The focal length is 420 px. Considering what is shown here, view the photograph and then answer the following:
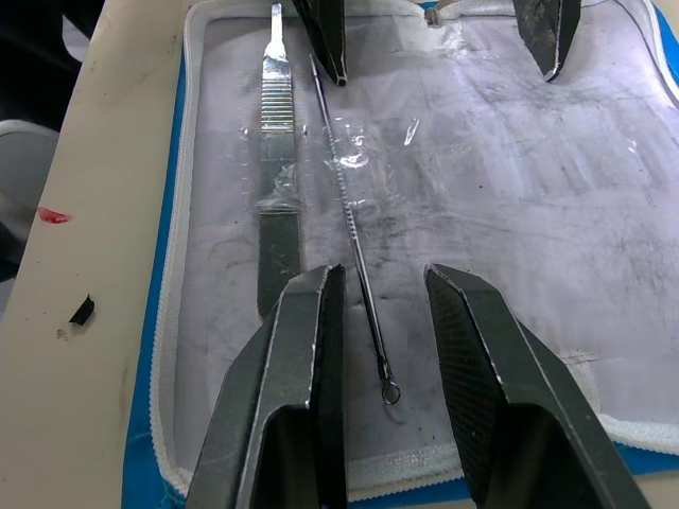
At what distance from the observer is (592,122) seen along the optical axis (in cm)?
14.0

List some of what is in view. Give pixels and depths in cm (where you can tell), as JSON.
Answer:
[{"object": "flat scalpel-type handle", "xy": [273, 159], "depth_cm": 12.4}, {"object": "thin wire-like probe", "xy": [350, 223]}]

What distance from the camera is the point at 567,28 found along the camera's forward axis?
0.143m

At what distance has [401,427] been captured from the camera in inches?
3.57

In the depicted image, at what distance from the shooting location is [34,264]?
111 millimetres

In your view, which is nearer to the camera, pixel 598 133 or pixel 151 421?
pixel 151 421

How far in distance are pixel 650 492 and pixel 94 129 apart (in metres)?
0.177

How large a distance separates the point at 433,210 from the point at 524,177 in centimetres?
3.2

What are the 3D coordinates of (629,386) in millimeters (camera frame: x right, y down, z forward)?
(68, 33, 99)

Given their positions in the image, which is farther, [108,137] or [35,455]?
[108,137]

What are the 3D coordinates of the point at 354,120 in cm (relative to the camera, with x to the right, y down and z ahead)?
(0.4, -4.1, 13.4)

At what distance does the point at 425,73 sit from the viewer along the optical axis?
0.148 m

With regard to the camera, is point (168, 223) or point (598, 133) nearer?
point (168, 223)

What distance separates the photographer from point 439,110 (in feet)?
0.457

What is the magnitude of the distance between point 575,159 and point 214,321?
0.119 metres

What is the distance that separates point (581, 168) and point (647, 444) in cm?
7.9

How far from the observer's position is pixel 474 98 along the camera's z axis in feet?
0.471

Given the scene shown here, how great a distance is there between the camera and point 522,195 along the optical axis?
124 mm
